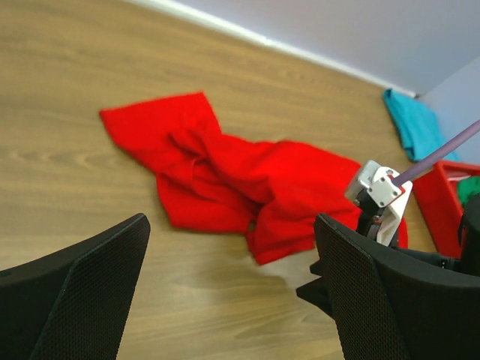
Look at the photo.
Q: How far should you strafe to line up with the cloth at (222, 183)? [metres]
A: Left: 0.019 metres
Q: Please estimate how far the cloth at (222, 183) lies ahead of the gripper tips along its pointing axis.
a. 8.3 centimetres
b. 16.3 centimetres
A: b
